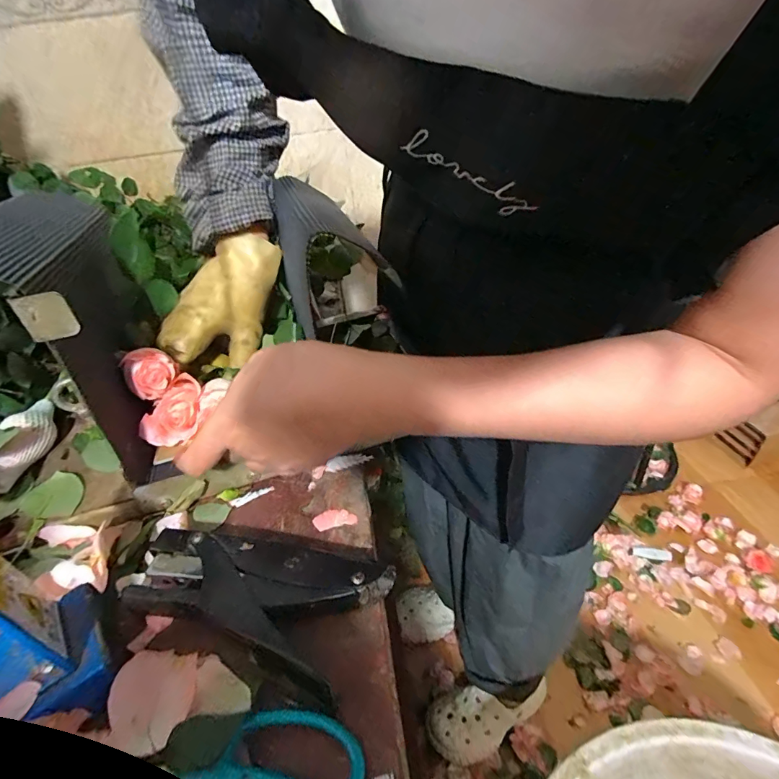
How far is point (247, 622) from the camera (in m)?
0.237
